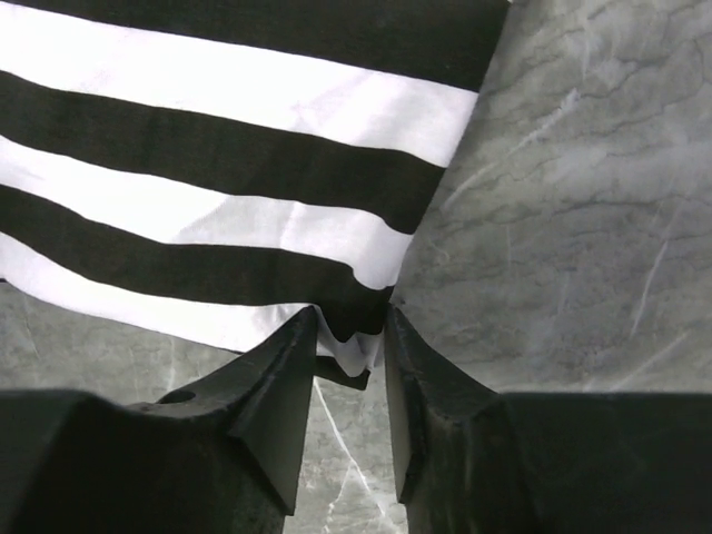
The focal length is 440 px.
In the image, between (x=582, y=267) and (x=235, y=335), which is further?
(x=235, y=335)

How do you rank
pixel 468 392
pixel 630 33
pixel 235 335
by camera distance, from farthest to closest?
pixel 235 335, pixel 630 33, pixel 468 392

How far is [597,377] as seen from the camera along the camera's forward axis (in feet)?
0.470

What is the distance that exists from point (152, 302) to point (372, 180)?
0.087 m

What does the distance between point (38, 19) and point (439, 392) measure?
147mm

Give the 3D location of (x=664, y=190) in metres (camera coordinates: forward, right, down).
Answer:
(0.117, 0.081, -0.020)

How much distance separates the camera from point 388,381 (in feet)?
0.439

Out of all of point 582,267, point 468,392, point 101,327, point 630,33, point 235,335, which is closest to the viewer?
point 468,392

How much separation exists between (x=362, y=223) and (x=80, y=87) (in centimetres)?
9.2

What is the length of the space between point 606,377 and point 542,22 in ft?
0.359

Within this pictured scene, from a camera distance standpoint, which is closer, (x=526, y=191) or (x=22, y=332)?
(x=526, y=191)

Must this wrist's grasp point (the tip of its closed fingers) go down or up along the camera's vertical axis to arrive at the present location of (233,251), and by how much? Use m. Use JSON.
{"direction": "up", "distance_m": 0.023}

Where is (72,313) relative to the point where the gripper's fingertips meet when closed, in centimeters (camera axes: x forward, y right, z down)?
(3.3, -11.8, 0.2)

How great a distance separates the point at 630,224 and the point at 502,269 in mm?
37

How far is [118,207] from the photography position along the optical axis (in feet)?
0.460

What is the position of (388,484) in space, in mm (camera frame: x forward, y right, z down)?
(183, 10, 92)

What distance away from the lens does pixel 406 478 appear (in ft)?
0.263

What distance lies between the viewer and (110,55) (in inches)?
4.78

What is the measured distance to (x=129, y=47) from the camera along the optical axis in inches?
4.70

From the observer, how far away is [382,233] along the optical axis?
12.9cm

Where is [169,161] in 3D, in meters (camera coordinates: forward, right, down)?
(0.132, -0.059, -0.031)

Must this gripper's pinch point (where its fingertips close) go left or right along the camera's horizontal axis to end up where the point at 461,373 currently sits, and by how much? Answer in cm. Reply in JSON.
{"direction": "right", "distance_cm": 2.5}

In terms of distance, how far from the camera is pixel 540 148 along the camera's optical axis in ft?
0.393

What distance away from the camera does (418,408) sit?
0.223 ft

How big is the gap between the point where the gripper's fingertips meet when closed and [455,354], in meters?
0.039

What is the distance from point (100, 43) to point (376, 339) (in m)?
0.120

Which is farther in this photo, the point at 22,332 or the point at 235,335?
the point at 22,332
